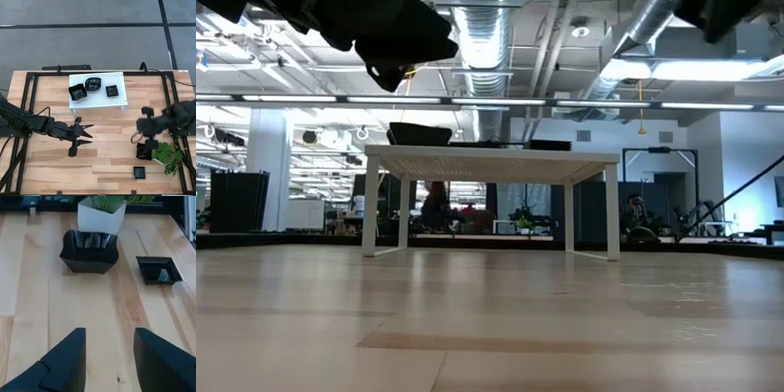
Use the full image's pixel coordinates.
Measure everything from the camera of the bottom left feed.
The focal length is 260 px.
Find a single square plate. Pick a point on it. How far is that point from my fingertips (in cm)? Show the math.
Where the fingertips would meet: at (112, 341), depth ≈ 11.0 cm
Single square plate: at (158, 269), depth ≈ 42.6 cm
Forward = object depth - fingertip depth = 42.6 - 11.0 = 31.6 cm
Right of the fingertips ≈ 10.6 cm
Down from the fingertips ≈ -6.2 cm
Total distance = √(forward² + right² + down²) = √(31.6² + 10.6² + (-6.2)²) = 33.9 cm
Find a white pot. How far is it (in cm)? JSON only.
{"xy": [101, 219], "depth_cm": 44.2}
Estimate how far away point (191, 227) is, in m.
0.522
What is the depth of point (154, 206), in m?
0.584
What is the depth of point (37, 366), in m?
0.071
